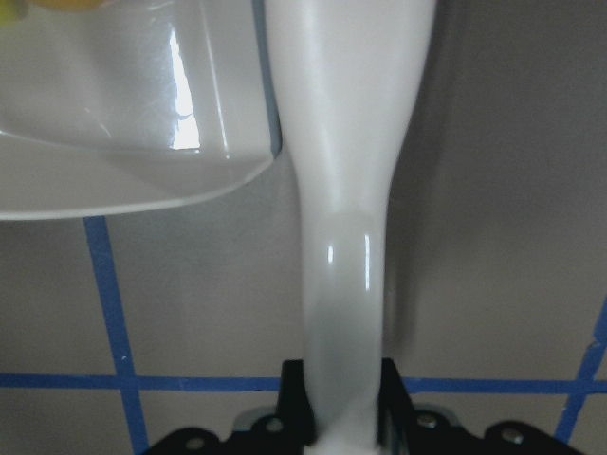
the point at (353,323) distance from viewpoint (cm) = 12
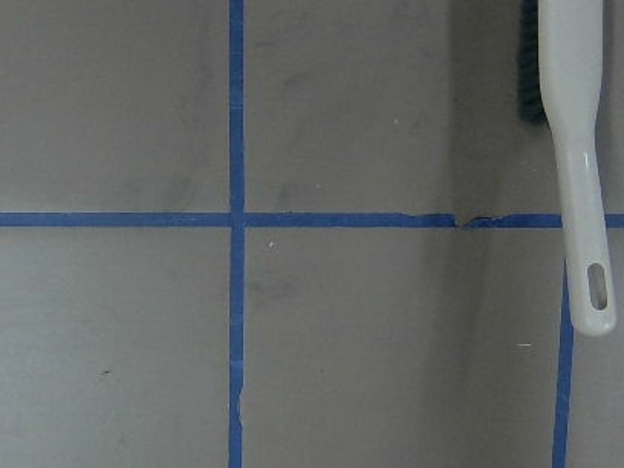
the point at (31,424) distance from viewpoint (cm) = 49
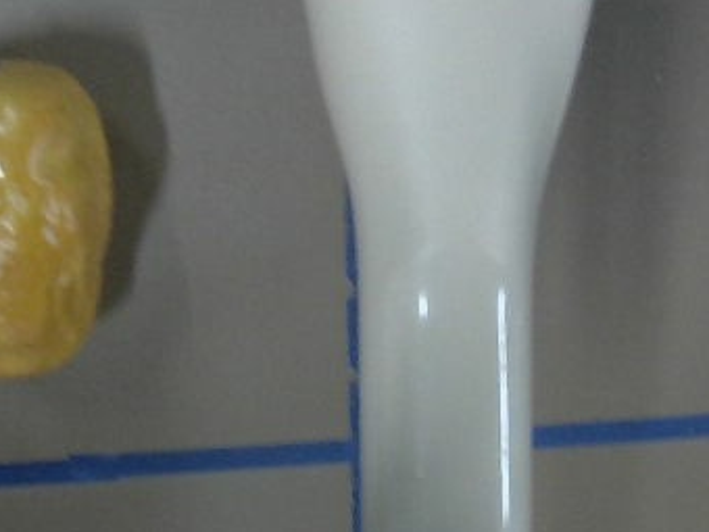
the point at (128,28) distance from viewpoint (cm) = 28
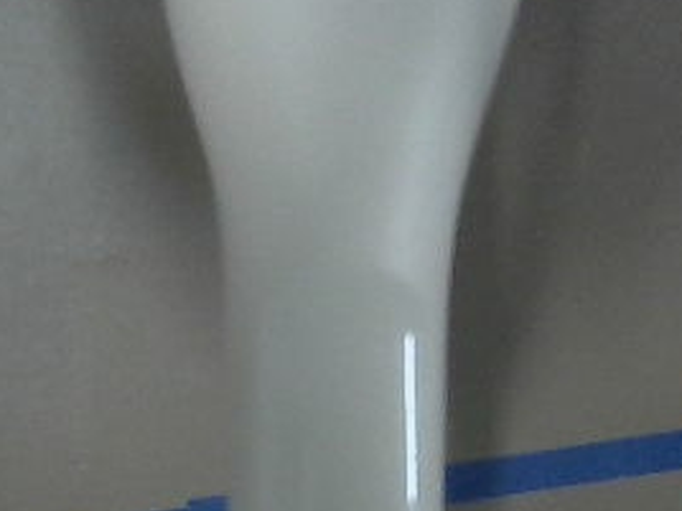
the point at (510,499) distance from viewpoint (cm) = 22
